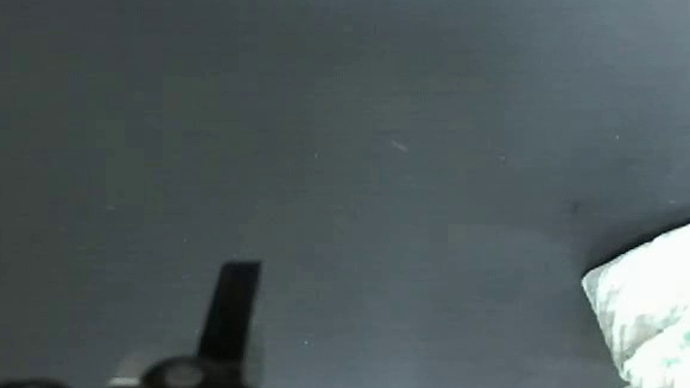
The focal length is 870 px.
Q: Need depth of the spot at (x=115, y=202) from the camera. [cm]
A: around 58.3 centimeters
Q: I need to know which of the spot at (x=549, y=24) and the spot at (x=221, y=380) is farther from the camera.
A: the spot at (x=549, y=24)
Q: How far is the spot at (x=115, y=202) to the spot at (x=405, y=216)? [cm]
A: around 19.4 centimeters
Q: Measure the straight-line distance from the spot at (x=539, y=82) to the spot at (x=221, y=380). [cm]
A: around 43.5 centimeters
